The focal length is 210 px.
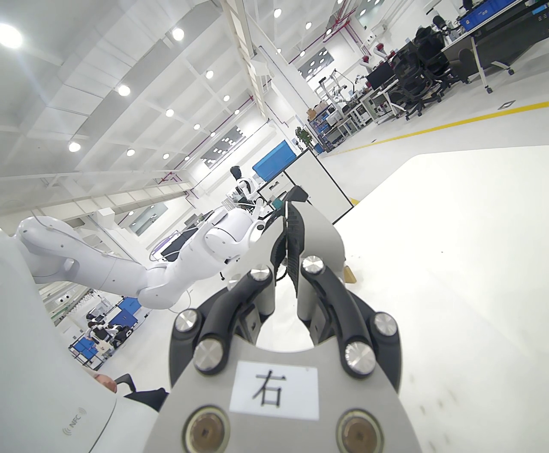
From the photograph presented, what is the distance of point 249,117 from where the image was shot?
245.23 inches

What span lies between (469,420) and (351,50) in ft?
26.969

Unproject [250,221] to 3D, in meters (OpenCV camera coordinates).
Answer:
(-0.053, 0.010, 0.438)

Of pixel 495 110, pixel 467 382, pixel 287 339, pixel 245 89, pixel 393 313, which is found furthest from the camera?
pixel 245 89

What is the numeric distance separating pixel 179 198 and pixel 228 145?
222.7 centimetres

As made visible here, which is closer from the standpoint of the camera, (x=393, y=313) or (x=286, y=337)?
(x=393, y=313)

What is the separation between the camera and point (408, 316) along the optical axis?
0.256 m

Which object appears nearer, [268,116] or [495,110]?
[495,110]

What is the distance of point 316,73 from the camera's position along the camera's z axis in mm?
6202

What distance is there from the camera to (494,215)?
267 millimetres

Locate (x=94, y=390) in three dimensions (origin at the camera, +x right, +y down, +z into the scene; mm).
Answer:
(-303, 287, 299)

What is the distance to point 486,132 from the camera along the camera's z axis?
5.380 feet

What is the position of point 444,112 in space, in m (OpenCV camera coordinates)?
(2.336, -1.460, 2.698)

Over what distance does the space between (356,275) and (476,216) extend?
21.0 centimetres

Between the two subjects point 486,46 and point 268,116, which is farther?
point 268,116

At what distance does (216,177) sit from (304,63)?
4.469m

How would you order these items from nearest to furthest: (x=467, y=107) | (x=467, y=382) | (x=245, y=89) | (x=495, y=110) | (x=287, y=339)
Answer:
(x=467, y=382), (x=287, y=339), (x=495, y=110), (x=467, y=107), (x=245, y=89)

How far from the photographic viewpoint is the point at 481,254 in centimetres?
24.3

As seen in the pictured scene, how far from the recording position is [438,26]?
2.802 metres

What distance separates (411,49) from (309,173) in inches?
128.55

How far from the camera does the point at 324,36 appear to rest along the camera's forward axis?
19.595ft

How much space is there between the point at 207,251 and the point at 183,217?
621.7 cm

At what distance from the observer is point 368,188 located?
8.400ft
